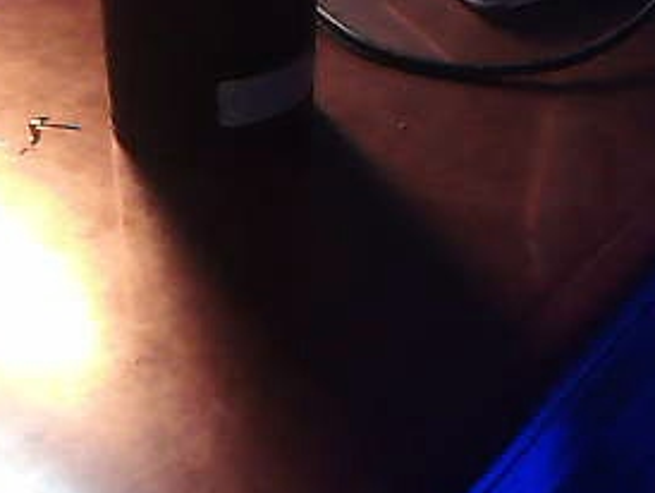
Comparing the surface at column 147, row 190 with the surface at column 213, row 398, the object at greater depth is the surface at column 147, row 190.
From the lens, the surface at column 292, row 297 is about 11 inches away.
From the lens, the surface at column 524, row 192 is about 13 inches away.
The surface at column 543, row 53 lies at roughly 15 inches from the camera.
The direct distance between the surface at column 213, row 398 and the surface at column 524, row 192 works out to 5 inches.
